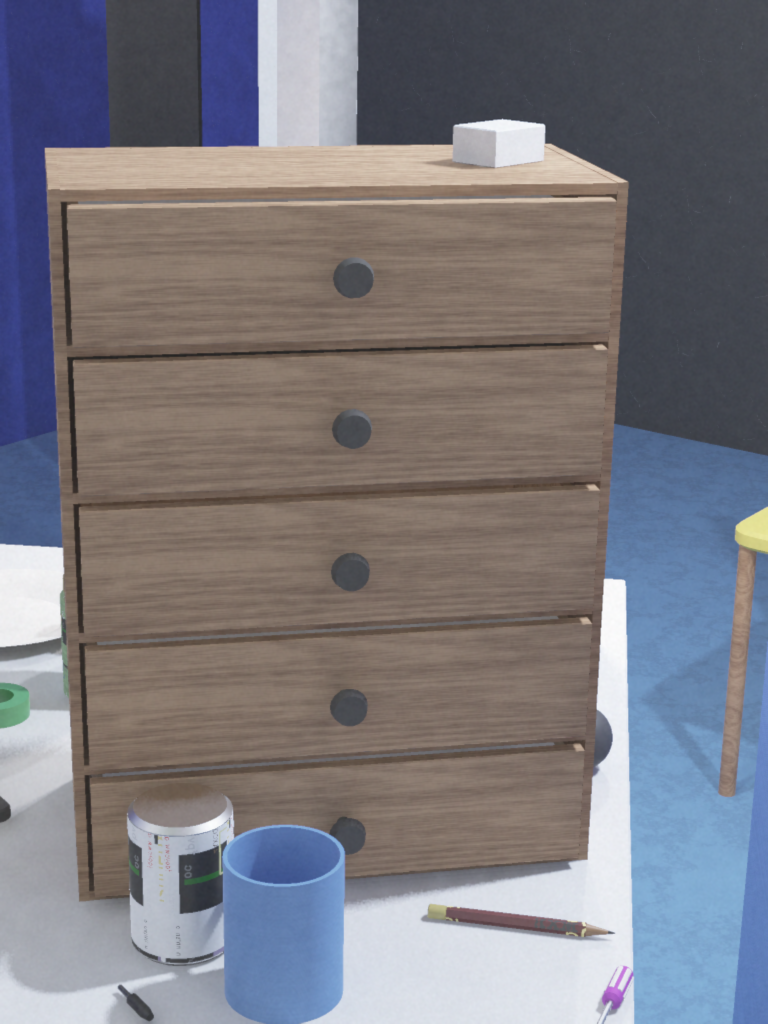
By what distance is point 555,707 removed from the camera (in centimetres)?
136.3

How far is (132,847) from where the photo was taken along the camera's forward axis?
4.135ft

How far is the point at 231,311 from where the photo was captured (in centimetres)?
121.8

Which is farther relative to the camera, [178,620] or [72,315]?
[178,620]

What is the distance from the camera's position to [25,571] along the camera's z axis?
1954 millimetres

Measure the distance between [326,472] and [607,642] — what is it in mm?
653

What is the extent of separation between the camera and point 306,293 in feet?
4.016

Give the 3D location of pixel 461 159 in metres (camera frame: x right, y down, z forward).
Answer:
(0.057, -0.259, 1.326)

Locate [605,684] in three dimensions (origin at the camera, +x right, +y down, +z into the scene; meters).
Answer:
(0.214, 0.167, 1.743)

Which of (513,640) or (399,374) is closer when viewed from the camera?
(399,374)

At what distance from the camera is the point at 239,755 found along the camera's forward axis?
4.353 ft

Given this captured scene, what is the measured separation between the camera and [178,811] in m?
1.261

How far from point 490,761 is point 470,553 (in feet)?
0.559

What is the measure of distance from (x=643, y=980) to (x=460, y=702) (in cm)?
123.2

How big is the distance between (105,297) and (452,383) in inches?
9.75

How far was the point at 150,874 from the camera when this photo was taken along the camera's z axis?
1.252 metres

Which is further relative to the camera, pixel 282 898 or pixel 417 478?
pixel 417 478
